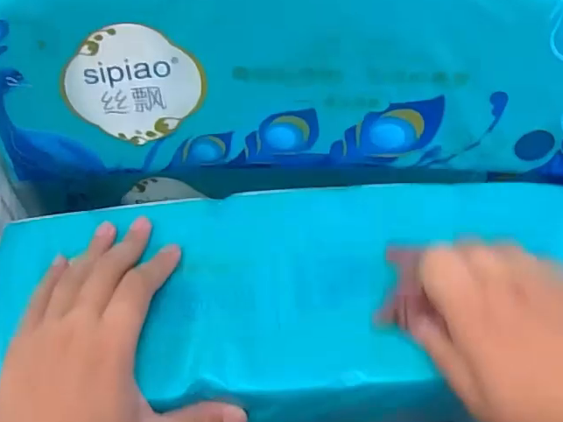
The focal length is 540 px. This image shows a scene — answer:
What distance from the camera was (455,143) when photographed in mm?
371

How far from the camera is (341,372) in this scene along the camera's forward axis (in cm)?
30.0

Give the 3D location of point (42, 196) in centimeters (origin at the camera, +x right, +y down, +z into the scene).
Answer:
(-23.5, -2.3, 49.1)

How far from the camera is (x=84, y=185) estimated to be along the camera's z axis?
501 mm

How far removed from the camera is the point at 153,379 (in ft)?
0.987

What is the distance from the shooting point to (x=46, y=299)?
0.319 meters

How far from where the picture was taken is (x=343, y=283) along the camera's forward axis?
33.0 cm

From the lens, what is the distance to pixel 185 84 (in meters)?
0.345

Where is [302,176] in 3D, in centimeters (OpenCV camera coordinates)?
(1.5, -2.6, 40.1)

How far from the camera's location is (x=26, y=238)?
0.373 m

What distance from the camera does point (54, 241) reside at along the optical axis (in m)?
0.375
